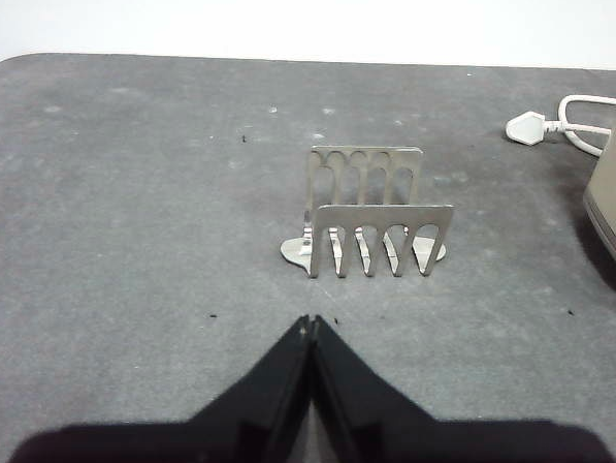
Relative to the camera, pixel (38, 28) sits at a depth of 675 mm.
The picture puts the white plug at pixel (529, 127) at a depth of 492 mm.
The depth at the rack at pixel (375, 214) is 271 mm.
In this image, the depth of pixel (64, 51) is roughly 694 mm.
In camera coordinates, the toaster at pixel (614, 185) has a depth of 325 mm.
In the depth comparison of pixel (543, 36) and pixel (337, 429), the closer one is pixel (337, 429).
